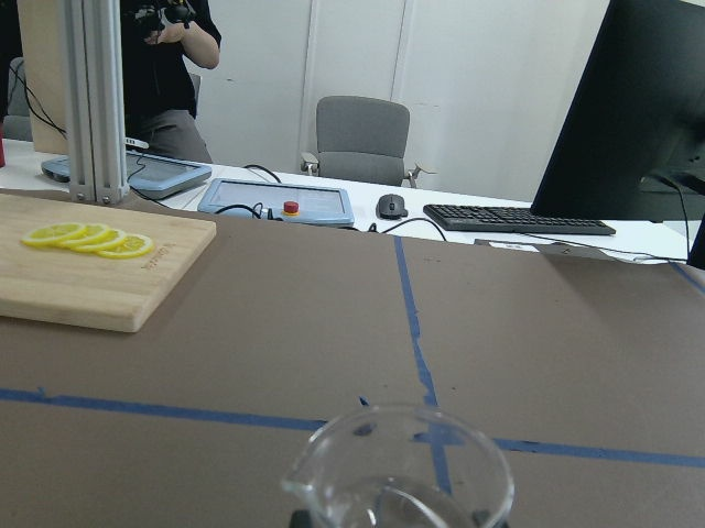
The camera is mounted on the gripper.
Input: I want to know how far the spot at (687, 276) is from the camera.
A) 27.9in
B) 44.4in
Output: A
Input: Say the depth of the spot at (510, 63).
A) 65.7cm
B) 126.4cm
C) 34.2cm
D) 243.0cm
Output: D
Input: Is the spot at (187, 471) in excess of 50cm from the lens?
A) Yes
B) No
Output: B
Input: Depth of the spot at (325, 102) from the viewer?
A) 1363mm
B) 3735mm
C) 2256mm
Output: C
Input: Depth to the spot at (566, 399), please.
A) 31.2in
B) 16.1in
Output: B
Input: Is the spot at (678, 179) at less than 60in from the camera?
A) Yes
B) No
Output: A
